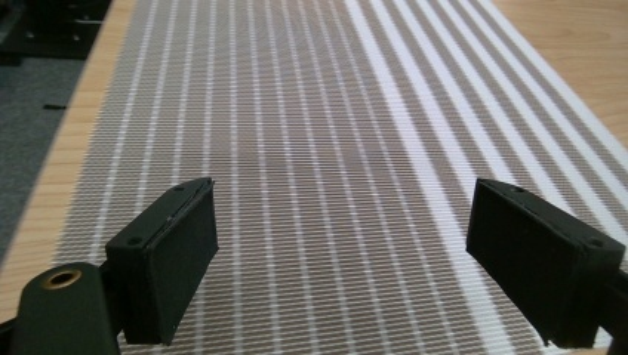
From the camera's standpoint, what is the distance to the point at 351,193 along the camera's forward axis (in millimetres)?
149

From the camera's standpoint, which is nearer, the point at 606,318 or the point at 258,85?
the point at 606,318

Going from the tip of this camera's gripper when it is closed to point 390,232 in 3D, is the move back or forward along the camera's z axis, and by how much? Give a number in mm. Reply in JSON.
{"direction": "forward", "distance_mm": 26}

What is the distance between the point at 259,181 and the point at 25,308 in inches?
3.86

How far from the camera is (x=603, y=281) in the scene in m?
0.061

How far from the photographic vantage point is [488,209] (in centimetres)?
8.7

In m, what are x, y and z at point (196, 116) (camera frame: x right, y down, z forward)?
(-0.059, -0.031, 0.162)

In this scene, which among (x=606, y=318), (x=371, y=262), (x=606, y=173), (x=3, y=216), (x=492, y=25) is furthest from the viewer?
(x=3, y=216)

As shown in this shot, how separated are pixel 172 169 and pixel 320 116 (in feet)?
0.262

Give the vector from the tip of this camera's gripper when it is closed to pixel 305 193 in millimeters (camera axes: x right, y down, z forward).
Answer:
(-13, -1, 32)

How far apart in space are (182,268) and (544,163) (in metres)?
0.196

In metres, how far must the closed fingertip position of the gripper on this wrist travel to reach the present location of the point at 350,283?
0.036

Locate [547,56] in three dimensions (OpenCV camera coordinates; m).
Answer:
(0.188, -0.097, 0.256)

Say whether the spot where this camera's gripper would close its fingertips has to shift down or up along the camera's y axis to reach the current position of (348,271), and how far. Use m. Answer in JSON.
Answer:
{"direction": "down", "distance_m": 0.030}

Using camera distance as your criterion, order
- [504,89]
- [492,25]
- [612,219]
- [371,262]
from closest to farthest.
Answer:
1. [371,262]
2. [612,219]
3. [504,89]
4. [492,25]

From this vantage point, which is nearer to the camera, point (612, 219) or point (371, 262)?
point (371, 262)

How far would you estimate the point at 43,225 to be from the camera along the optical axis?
120 mm

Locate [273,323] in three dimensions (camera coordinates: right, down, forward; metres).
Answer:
(-0.014, 0.051, 0.112)

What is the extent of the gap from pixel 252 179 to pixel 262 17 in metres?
0.139

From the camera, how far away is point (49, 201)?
0.126 metres

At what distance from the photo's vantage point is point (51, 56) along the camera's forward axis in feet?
3.487

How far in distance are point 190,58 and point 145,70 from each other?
0.083ft

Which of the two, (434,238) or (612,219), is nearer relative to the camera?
(434,238)

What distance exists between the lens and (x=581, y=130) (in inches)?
8.08

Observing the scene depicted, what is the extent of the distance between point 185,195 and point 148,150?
0.266 feet

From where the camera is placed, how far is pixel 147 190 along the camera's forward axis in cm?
13.5

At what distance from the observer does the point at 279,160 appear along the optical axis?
0.505ft
